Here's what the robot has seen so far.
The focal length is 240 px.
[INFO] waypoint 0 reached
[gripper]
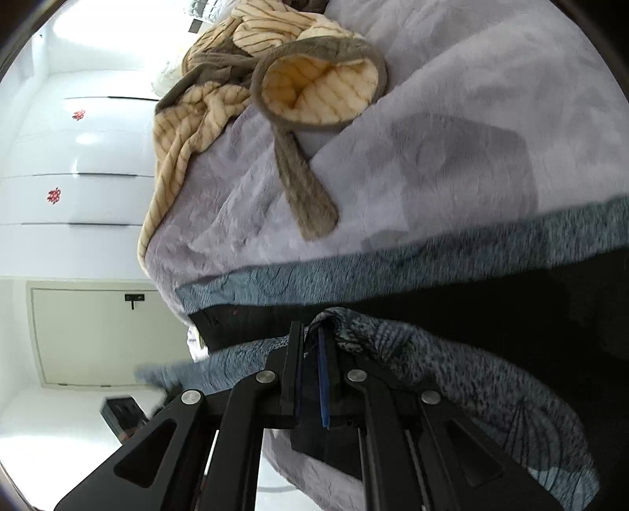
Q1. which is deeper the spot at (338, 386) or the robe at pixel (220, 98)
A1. The robe at pixel (220, 98).

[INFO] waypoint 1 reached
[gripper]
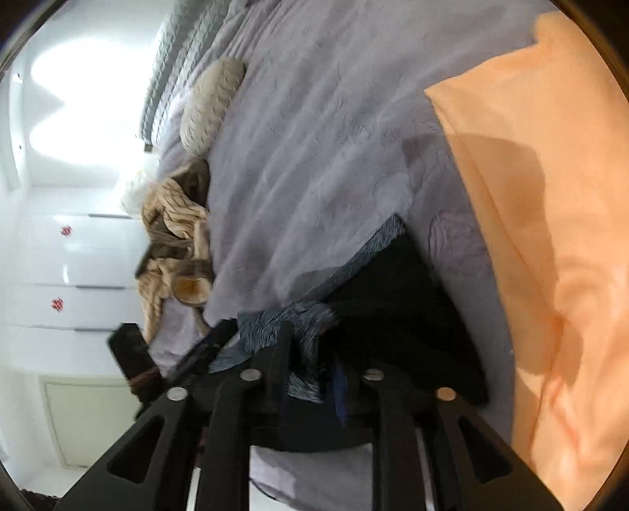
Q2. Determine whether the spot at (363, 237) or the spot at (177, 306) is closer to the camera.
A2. The spot at (363, 237).

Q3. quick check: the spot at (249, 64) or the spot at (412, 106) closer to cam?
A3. The spot at (412, 106).

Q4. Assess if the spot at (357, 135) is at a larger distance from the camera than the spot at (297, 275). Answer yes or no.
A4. No.

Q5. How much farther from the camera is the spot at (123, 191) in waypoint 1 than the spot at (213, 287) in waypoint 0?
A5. 54.7 inches.

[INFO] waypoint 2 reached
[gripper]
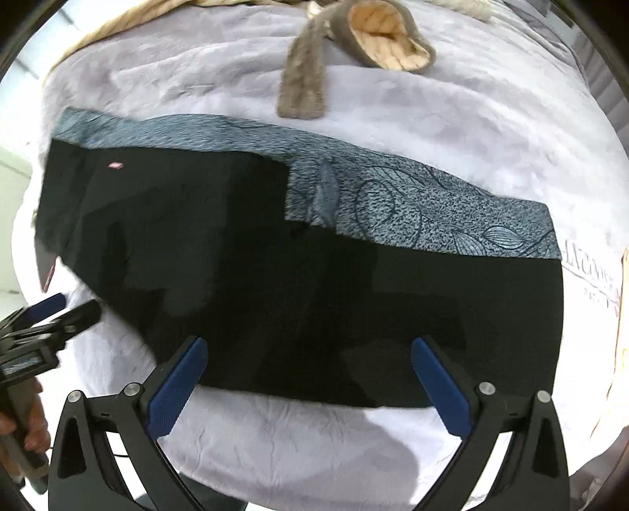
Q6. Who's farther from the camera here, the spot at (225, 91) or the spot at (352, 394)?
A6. The spot at (225, 91).

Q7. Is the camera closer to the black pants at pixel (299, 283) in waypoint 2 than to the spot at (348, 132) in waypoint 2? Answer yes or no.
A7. Yes.

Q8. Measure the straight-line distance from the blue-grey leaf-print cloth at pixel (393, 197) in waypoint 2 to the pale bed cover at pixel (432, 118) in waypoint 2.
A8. Approx. 3.7 inches.

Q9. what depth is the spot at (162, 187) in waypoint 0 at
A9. Approx. 12.7 inches.

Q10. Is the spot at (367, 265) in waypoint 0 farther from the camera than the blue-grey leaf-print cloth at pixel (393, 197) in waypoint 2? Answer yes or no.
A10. Yes.

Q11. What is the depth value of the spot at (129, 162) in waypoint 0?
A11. Approx. 49.6 inches.

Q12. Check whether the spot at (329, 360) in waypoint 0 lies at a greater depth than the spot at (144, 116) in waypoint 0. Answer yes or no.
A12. No.

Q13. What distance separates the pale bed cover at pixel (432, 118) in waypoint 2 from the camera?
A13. Approx. 6.3 inches.

